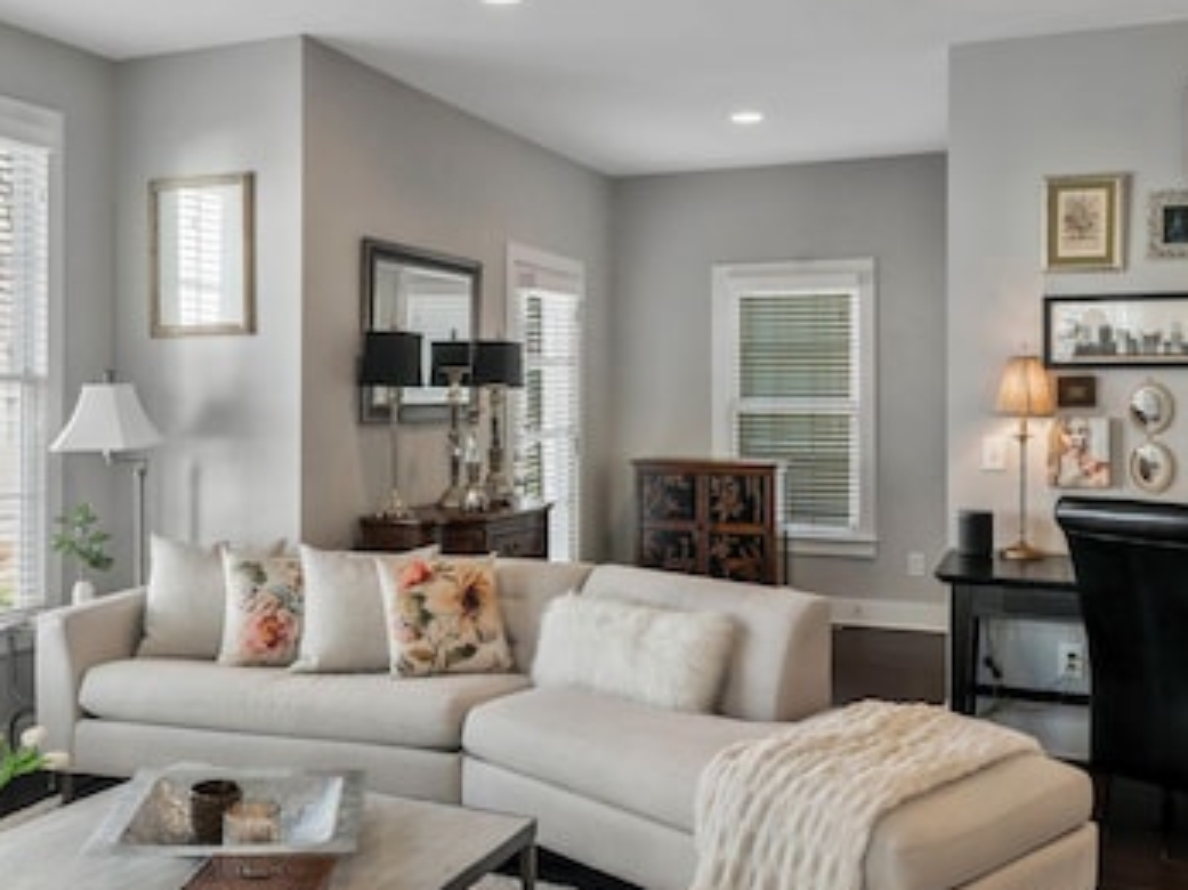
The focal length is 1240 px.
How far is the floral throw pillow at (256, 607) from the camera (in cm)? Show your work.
Endpoints: (260, 551), (260, 668)
Actual size ≈ 38.7 cm
Apparent size = 668 − 551 = 117 px
Distance from the camera = focal length × actual size ÷ apparent size = 1240 × 38.7 ÷ 117 = 410.2 cm
